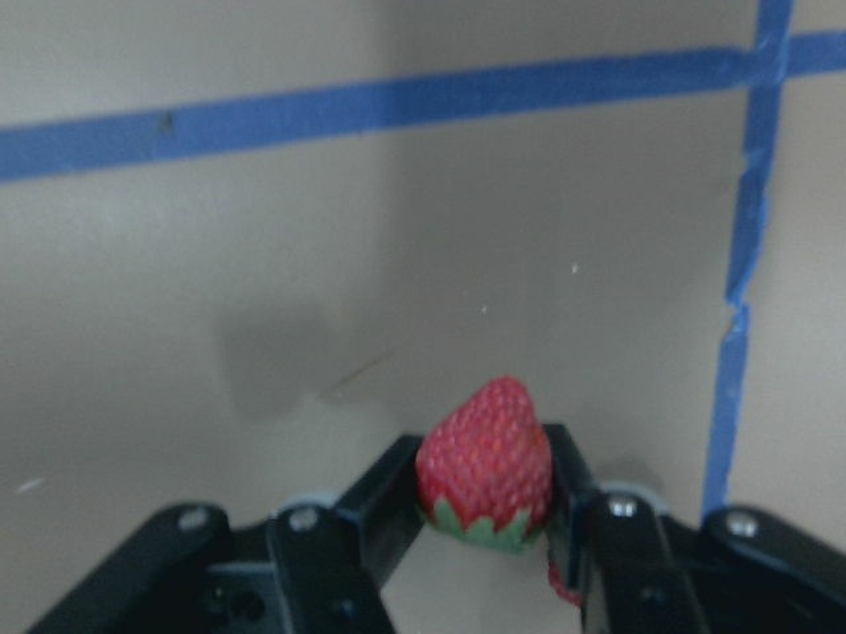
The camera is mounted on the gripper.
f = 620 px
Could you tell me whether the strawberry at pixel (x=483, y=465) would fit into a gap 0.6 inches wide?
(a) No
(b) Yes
(a) No
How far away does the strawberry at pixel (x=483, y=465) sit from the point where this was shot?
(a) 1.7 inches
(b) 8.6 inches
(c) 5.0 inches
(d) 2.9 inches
(c) 5.0 inches
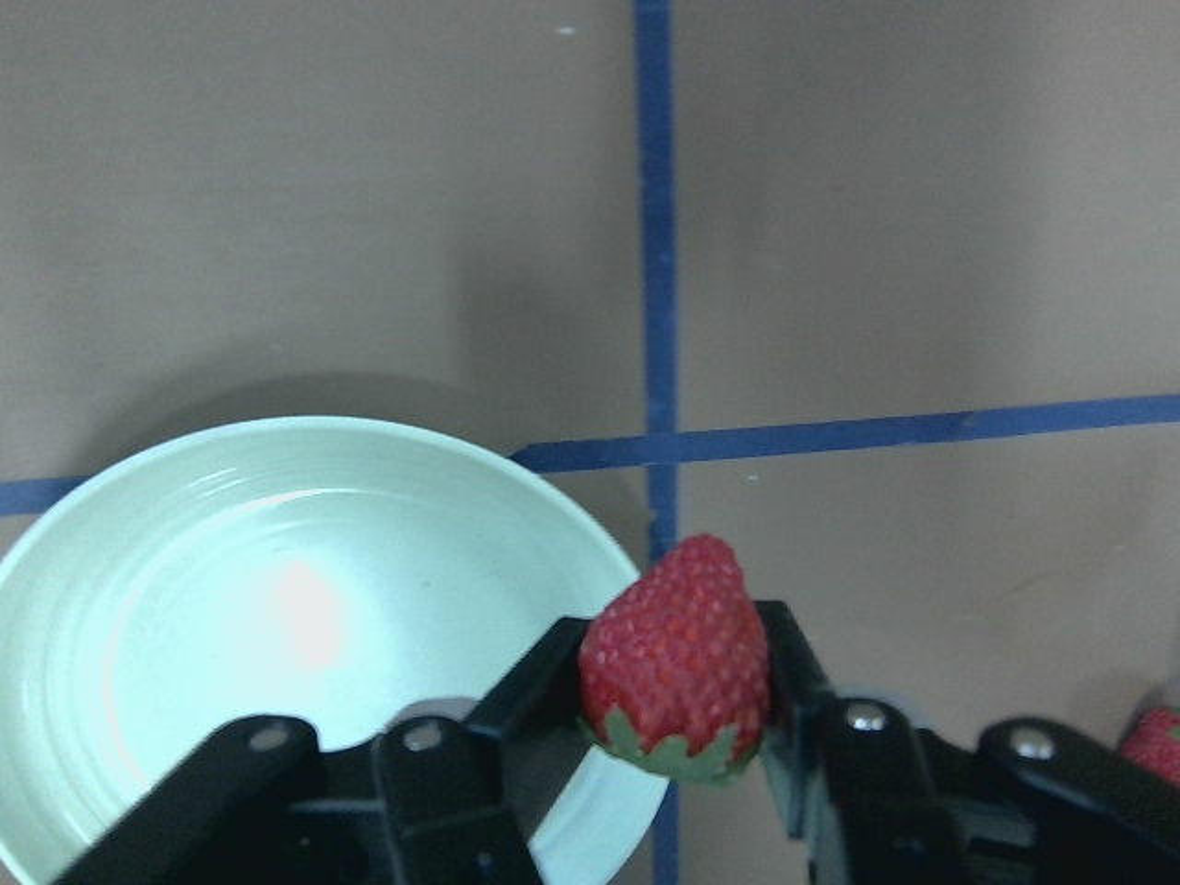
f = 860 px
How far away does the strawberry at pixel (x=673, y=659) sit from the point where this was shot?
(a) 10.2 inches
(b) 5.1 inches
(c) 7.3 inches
(b) 5.1 inches
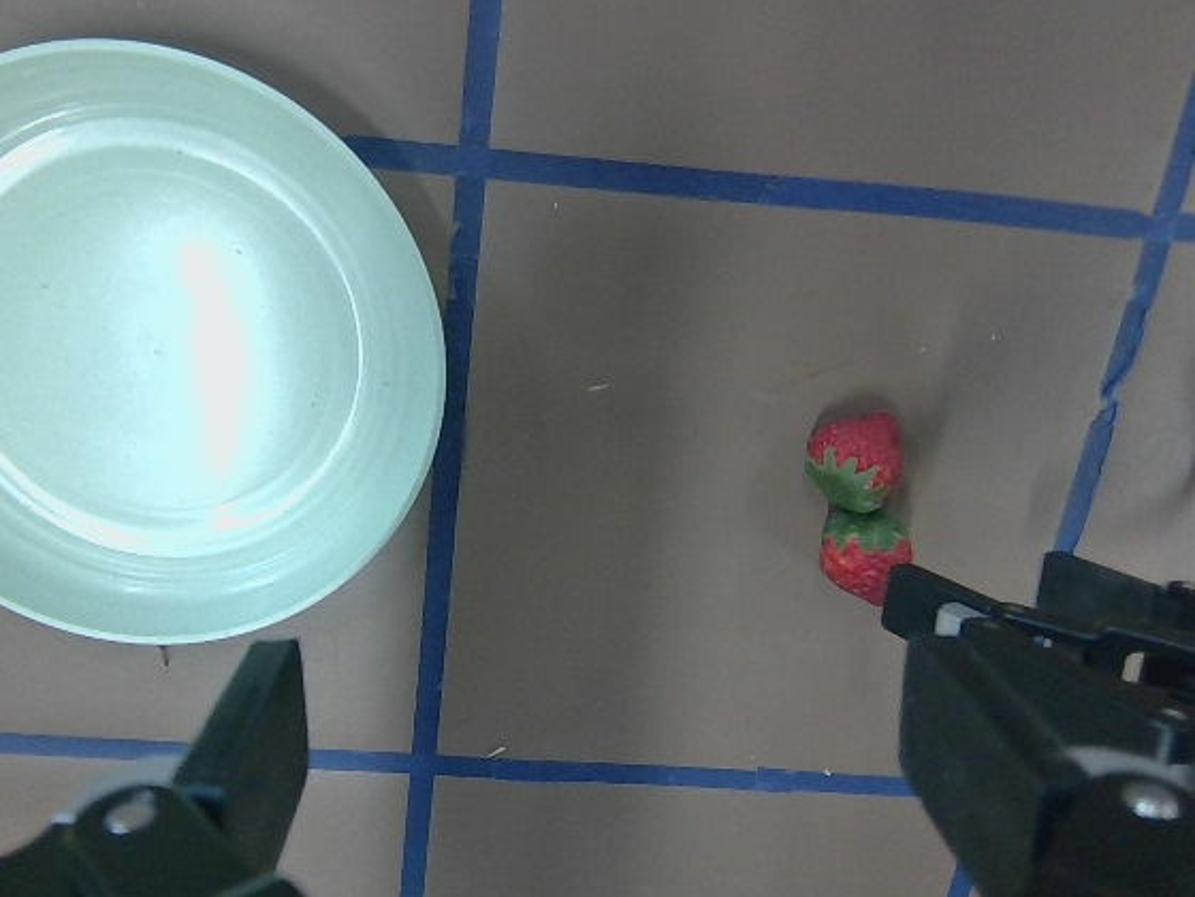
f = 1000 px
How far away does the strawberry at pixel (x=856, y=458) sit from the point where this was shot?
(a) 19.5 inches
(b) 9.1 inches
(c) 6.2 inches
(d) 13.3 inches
(d) 13.3 inches
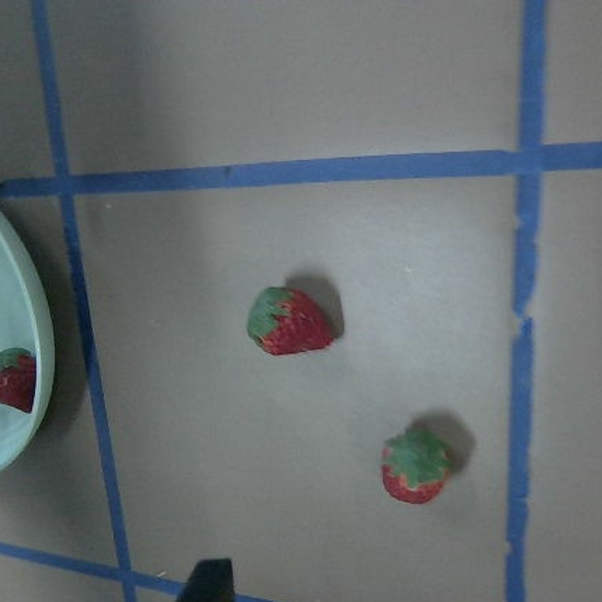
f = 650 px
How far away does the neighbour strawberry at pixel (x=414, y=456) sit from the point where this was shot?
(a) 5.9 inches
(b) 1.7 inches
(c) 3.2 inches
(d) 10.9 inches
(d) 10.9 inches
